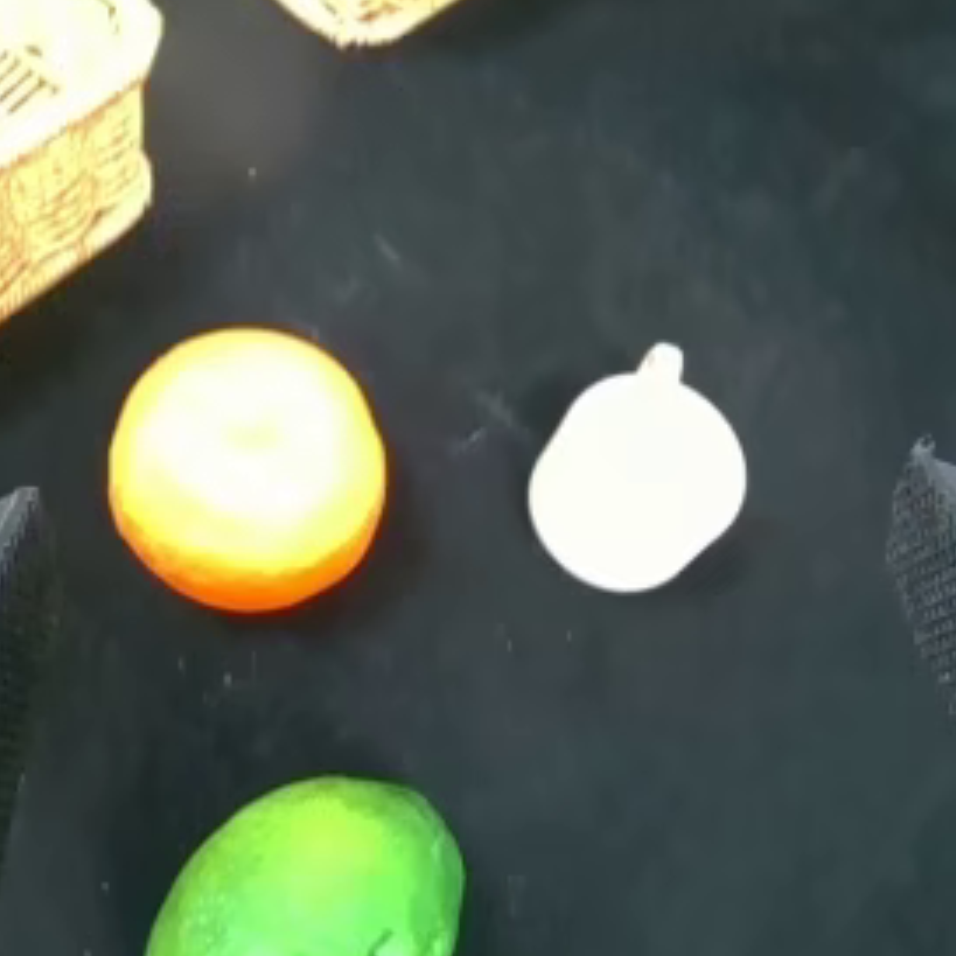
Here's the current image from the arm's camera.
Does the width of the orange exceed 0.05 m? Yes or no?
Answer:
Yes.
